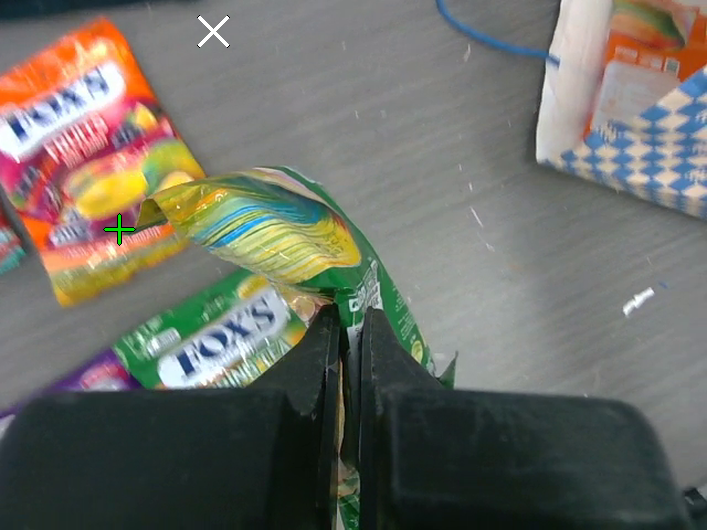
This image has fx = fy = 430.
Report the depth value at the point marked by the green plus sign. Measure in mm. About 301 mm.
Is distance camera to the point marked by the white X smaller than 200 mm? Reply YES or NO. NO.
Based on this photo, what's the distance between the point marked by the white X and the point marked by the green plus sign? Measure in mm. About 174 mm.
